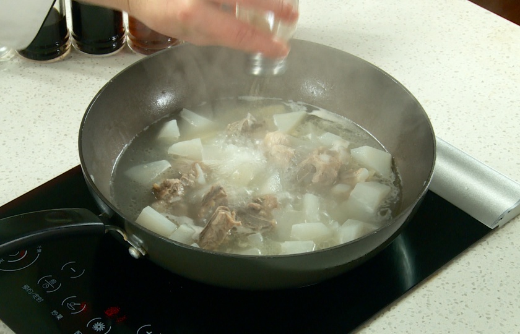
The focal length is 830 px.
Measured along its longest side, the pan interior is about 30.3 cm.
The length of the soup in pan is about 24.4 cm.
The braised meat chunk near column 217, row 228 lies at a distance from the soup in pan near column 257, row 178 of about 9.3 cm.
